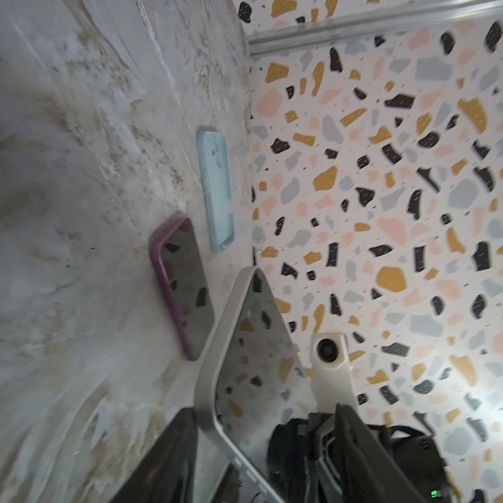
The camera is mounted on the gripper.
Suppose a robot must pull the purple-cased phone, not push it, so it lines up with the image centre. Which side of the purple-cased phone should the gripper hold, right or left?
right

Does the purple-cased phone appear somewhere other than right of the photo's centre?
yes

